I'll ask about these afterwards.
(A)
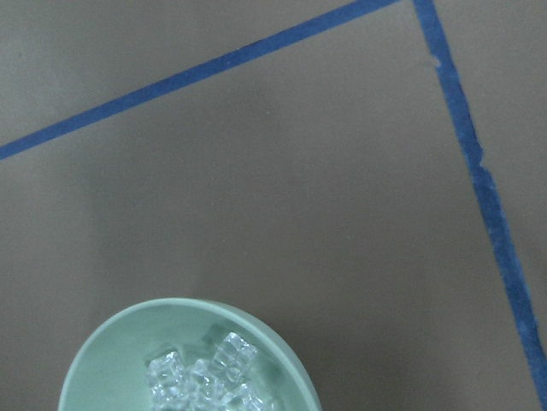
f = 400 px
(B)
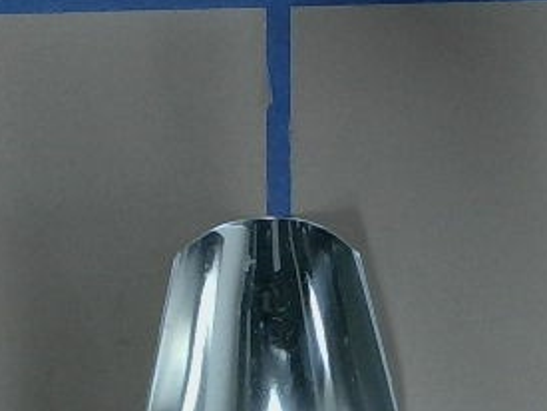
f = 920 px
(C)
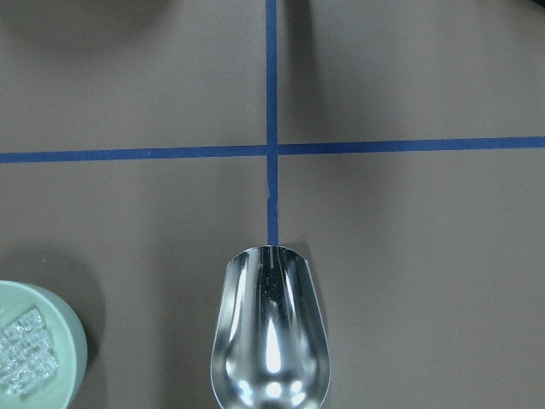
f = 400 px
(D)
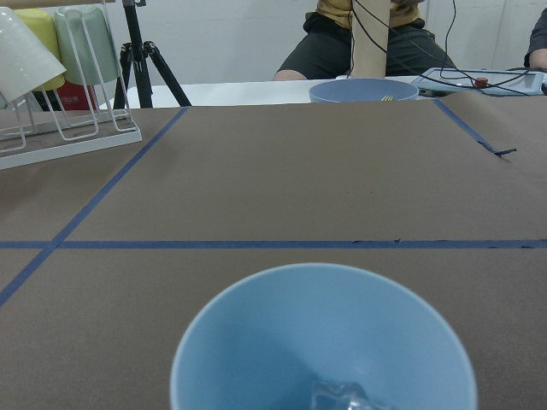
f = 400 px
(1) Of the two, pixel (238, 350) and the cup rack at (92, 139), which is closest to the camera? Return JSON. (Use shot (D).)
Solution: {"result": "pixel (238, 350)"}
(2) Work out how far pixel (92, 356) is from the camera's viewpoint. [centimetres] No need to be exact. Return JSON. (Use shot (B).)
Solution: {"result_cm": 38}
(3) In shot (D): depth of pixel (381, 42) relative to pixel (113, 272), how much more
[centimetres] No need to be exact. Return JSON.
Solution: {"result_cm": 85}
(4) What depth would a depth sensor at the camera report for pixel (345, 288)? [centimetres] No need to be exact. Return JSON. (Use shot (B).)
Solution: {"result_cm": 35}
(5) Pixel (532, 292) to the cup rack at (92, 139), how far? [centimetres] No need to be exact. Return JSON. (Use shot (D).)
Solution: {"result_cm": 50}
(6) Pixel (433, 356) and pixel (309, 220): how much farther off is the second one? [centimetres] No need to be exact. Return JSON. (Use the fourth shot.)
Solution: {"result_cm": 21}
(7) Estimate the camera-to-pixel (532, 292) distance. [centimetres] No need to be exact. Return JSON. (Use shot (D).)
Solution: {"result_cm": 24}
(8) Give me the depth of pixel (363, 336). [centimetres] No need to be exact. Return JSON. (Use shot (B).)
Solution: {"result_cm": 35}
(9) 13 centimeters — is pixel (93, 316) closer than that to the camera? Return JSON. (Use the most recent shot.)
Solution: {"result": false}
